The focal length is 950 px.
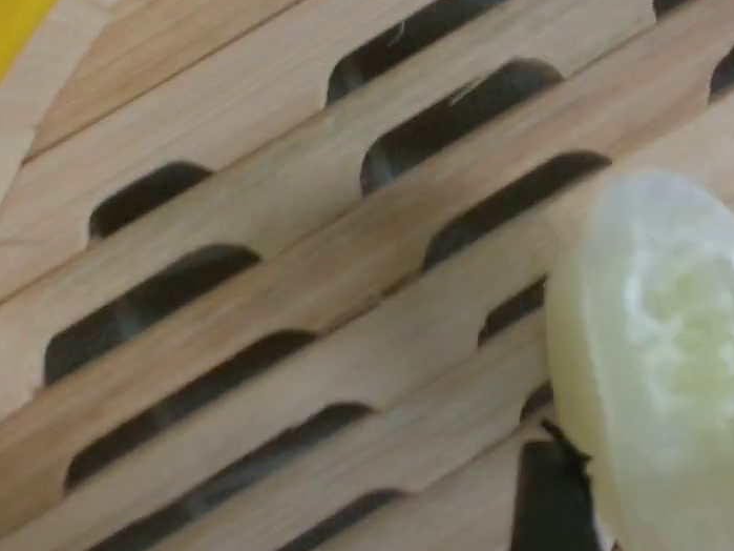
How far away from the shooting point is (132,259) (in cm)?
12.2

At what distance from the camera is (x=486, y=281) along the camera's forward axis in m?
0.127

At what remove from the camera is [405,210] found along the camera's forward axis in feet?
0.410

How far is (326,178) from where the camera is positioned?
0.404ft

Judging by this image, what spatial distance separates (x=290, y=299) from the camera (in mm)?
125

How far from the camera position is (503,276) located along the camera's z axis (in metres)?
0.128

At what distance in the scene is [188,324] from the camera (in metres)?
0.124
